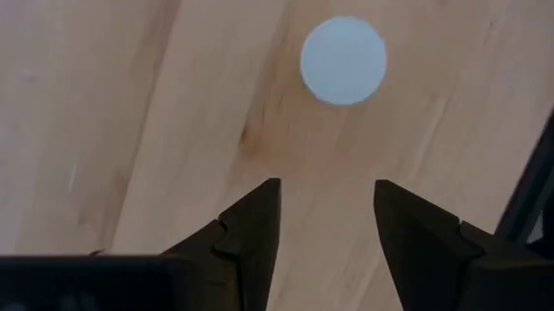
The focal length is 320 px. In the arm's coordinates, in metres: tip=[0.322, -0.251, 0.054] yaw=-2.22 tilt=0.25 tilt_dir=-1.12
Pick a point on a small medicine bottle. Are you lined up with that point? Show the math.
Small medicine bottle: at (344, 59)
Going straight down, the gripper lands at: (309, 162)
Gap right in the picture ≈ 0.003 m
Gap up in the picture ≈ 0.045 m
Picture right, in the arm's axes = (cos(yaw), sin(yaw)) = (cos(-2.22), sin(-2.22)) = (-0.605, -0.797)
Picture up, in the arm's axes = (-sin(yaw), cos(yaw)) = (0.797, -0.605)
Move = gap right · picture right + gap up · picture up = 0.003 · (-0.605, -0.797) + 0.045 · (0.797, -0.605) = (0.034, -0.030) m
Target = tip + move = (0.322, -0.251) + (0.034, -0.030) = (0.356, -0.281) m
Distance to move = √(0.034² + (-0.030)²) = 0.045 m
Lined up (within 0.02 m)? 0.045 ≥ 0.02, so no
